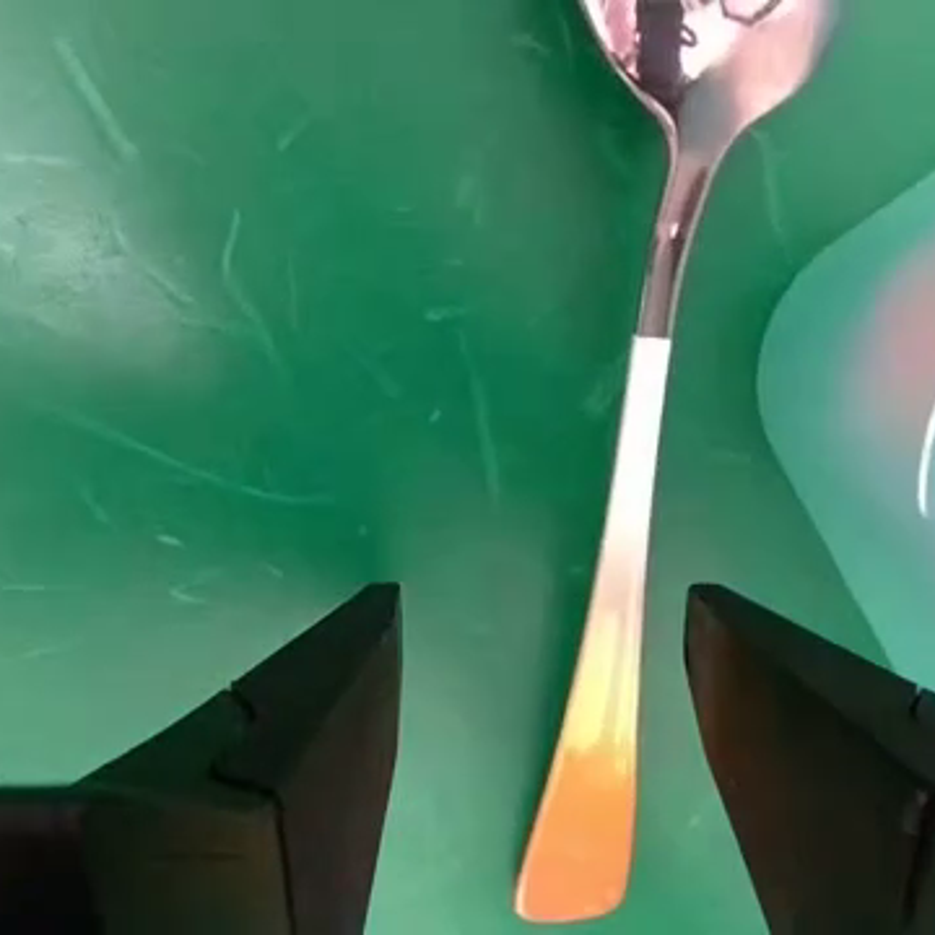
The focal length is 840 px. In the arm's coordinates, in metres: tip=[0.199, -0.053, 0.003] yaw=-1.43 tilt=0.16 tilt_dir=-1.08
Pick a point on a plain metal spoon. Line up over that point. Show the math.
Plain metal spoon: pixel (710, 55)
Spot straight below the gripper: (532, 596)
Offset right in the picture: about 0.019 m
Offset up in the picture: about 0.068 m
Picture right, in the arm's axes = (cos(yaw), sin(yaw)) = (cos(-1.43), sin(-1.43)) = (0.140, -0.990)
Picture up, in the arm's axes = (-sin(yaw), cos(yaw)) = (0.990, 0.140)
Move = offset right * picture right + offset up * picture up = 0.019 * (0.140, -0.990) + 0.068 * (0.990, 0.140) = (0.070, -0.009) m
Target = tip + move = (0.199, -0.053) + (0.070, -0.009) = (0.269, -0.062) m
Length of the move = sqrt(0.070^2 + (-0.009)^2) = 0.071 m
Lined up to begin with (within 0.02 m)? 0.071 >= 0.02, so no
